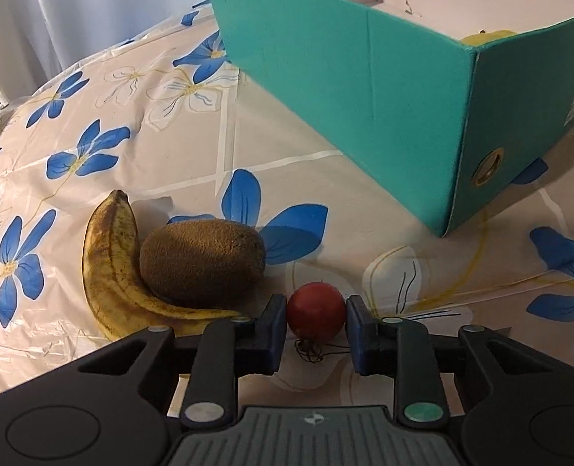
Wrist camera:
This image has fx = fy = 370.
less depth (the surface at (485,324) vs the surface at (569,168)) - The surface at (485,324).
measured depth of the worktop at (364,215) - 8.1 inches.
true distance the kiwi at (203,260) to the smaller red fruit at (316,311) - 2.5 inches.
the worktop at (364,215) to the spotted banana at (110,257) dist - 5.6 inches.
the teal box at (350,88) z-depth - 7.1 inches.
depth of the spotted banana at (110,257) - 7.2 inches.
